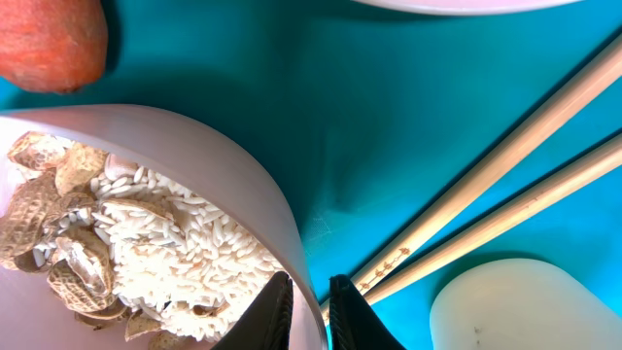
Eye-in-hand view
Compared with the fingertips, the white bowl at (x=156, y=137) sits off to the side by 36 millimeters to the left.
